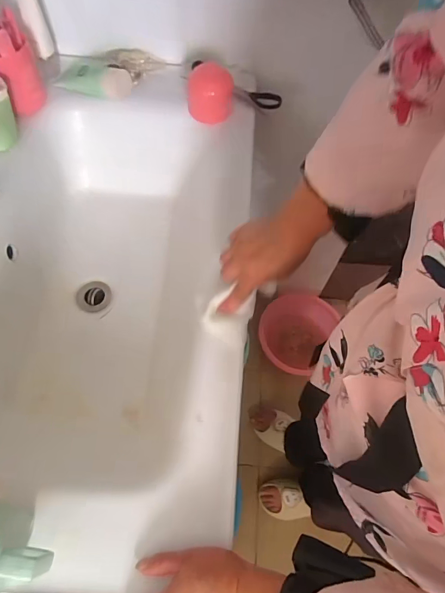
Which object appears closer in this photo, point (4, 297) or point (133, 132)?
point (4, 297)

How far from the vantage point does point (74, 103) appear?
683mm

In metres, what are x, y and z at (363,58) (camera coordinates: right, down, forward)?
(0.262, -0.441, 0.759)

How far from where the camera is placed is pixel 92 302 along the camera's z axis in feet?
2.17

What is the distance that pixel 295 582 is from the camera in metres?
0.29

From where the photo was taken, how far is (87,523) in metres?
0.37

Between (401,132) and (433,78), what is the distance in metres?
0.04

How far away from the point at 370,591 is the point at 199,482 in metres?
0.20

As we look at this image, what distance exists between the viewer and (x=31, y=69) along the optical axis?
1.962ft

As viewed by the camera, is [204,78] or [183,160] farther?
[183,160]

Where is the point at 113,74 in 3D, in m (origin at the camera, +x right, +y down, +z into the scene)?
(-0.182, -0.363, 0.660)

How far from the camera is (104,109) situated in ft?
2.24

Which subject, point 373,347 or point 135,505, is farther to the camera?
point 135,505

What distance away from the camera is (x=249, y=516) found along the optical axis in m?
1.02

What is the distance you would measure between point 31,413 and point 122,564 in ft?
0.82

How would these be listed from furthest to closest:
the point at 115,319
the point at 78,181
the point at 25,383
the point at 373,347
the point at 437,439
1. the point at 78,181
2. the point at 115,319
3. the point at 25,383
4. the point at 373,347
5. the point at 437,439

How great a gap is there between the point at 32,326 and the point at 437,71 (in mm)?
569

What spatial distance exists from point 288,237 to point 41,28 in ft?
1.87

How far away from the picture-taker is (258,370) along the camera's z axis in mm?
1248

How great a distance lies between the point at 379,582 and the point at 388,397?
0.15 m

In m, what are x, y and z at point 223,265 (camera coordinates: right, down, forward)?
(0.000, -0.036, 0.481)

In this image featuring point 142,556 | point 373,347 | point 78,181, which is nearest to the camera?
point 373,347

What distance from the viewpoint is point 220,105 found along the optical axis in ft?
2.15
